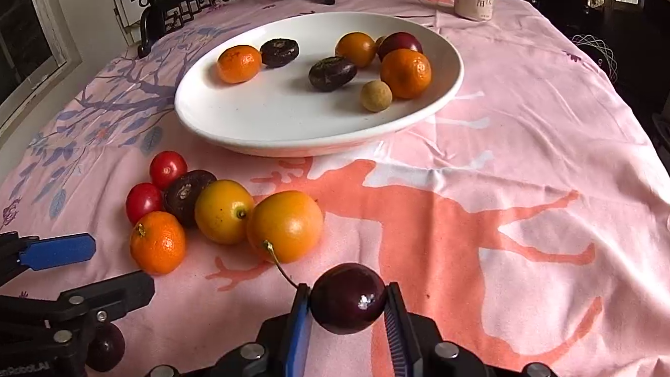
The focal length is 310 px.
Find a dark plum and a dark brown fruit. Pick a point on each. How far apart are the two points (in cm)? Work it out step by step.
Dark plum: pixel (347, 298), depth ≈ 10.4 cm
Dark brown fruit: pixel (330, 73), depth ≈ 23.5 cm
Difference in the image plane ≈ 14.5 cm
Depth difference = 23.5 - 10.4 = 13.1 cm
Straight-line distance = √(difference in the image plane² + depth difference²) = √(14.5² + 13.1²) = 19.5 cm
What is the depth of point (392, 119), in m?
0.22
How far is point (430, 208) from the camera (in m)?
0.18
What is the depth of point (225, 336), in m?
0.14
